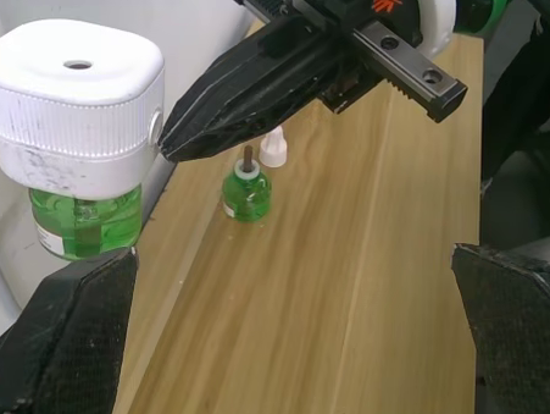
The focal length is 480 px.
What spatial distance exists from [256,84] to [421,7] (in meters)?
0.076

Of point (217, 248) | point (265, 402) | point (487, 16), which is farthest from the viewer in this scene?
point (217, 248)

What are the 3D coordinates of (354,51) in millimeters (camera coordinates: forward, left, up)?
(183, -30, 58)

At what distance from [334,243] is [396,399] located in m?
0.135

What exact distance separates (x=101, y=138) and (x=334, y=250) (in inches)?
11.39

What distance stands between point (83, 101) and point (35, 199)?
1.95 inches

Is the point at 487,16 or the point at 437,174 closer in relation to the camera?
the point at 487,16

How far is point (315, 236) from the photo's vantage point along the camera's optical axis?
418mm

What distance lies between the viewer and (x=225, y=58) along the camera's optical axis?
0.177 meters

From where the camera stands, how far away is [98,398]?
0.076 metres

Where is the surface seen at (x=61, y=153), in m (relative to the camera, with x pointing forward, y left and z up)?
(0.145, 0.065, 0.016)

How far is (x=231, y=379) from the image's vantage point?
1.110 ft

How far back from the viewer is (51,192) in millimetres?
158

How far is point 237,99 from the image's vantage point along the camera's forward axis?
168 millimetres

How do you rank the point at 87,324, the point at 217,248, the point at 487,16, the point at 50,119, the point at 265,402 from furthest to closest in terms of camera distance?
the point at 217,248 → the point at 265,402 → the point at 487,16 → the point at 50,119 → the point at 87,324

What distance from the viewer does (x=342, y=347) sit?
0.354 meters

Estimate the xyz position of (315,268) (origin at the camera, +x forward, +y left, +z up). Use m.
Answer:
(0.397, -0.033, -0.051)

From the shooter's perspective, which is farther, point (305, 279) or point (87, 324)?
point (305, 279)

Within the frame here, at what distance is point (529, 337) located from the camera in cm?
7.6

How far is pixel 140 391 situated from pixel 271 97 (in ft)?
0.825

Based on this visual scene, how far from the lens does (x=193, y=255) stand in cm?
40.5

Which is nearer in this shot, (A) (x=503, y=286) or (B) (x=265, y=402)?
(A) (x=503, y=286)

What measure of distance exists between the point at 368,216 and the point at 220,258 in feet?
0.451
